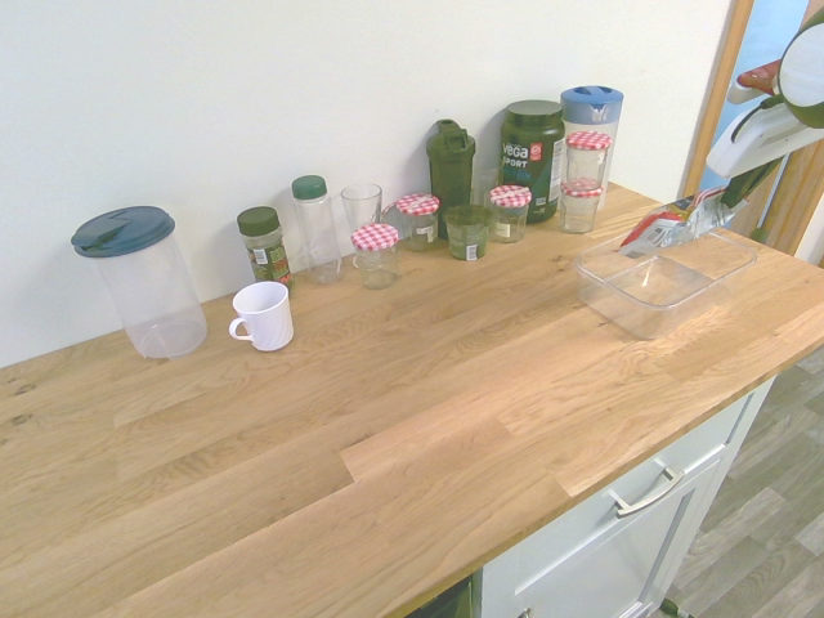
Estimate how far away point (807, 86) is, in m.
0.420
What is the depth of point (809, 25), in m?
0.423
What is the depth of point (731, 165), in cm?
57.4
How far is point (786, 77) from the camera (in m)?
0.439
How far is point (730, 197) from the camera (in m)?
0.696
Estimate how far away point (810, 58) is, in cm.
41.4
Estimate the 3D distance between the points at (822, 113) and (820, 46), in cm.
5.2
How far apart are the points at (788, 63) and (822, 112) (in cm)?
5.3
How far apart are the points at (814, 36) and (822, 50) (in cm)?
1.7
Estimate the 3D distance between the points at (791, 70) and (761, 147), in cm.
15.6
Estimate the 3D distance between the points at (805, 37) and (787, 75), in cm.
2.9
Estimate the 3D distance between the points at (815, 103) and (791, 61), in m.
0.044
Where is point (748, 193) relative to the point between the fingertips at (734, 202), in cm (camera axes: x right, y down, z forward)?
0.0, -0.6, -3.0
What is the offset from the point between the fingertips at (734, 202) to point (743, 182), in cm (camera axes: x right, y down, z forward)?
-1.6, -1.8, -4.4
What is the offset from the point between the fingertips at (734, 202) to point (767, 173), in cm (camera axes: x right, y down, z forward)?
0.8, -2.7, -5.5
